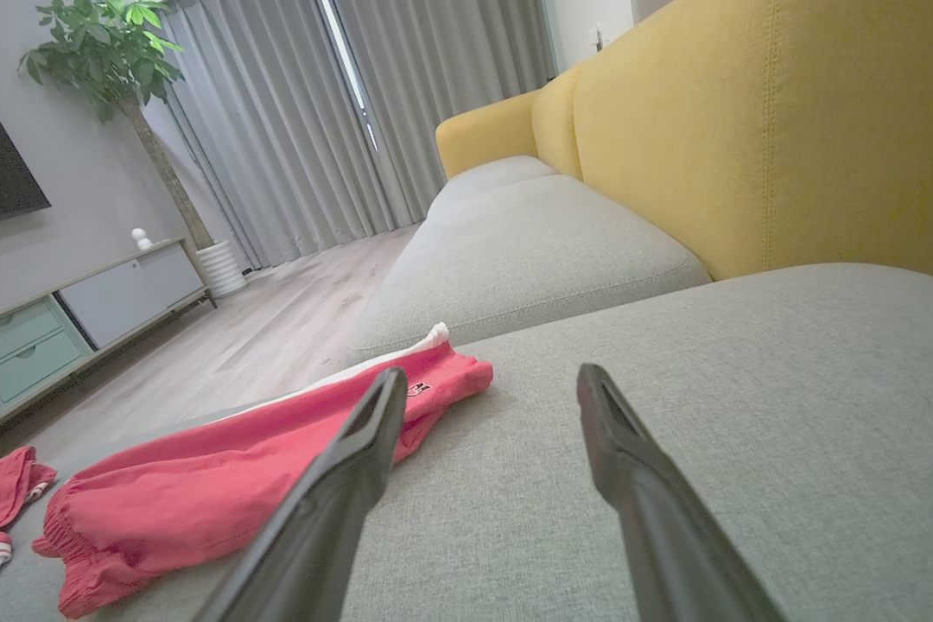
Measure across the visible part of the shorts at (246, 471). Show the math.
Physical span ≈ 30.6 cm
Endpoints: (48, 557), (491, 366)
Span in pixels = √((491 − 48)² + (557 − 366)²) = 482 px
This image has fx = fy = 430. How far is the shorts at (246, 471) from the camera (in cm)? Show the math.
Depth = focal length × physical span / span in pixels = 430 × 30.6 / 482 = 27.3 cm
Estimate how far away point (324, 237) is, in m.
3.666
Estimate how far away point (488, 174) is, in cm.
199.7
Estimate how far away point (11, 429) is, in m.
1.833
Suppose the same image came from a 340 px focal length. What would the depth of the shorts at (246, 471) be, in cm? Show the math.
Depth = focal length × physical span / span in pixels = 340 × 30.6 / 482 = 21.6 cm
